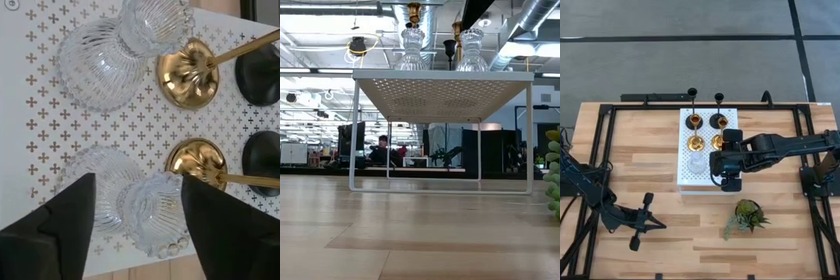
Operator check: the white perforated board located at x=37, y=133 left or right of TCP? Left.
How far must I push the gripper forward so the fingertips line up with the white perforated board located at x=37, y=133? Approx. 2.8 in.
